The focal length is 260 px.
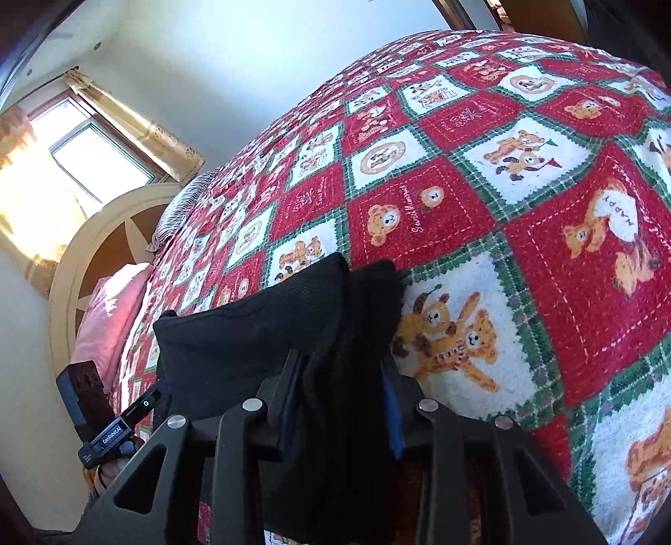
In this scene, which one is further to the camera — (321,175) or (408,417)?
(321,175)

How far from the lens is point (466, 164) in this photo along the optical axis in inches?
5.92

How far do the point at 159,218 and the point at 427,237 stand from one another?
182.1 centimetres

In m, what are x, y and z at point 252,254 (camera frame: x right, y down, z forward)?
(-0.096, -0.039, 0.279)

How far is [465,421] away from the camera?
0.063 m

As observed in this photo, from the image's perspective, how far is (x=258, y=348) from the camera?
0.136 metres

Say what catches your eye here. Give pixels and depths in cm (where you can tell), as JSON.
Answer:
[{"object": "headboard", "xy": [84, 260]}, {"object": "bedspread", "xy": [545, 251], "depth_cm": 8.6}, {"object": "pants", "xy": [251, 330], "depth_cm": 14.1}]

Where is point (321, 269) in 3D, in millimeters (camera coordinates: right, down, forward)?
(-8, -10, 131)

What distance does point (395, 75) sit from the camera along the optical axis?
0.384 m

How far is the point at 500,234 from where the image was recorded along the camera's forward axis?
10.8cm

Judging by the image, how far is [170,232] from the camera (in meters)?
1.134

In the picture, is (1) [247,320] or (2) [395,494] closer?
(2) [395,494]

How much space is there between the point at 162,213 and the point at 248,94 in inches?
49.28

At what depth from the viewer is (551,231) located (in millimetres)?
86

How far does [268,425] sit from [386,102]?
420 mm

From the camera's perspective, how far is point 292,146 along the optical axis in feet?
1.436

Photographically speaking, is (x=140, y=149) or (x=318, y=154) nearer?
(x=318, y=154)

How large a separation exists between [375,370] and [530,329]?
0.065 meters
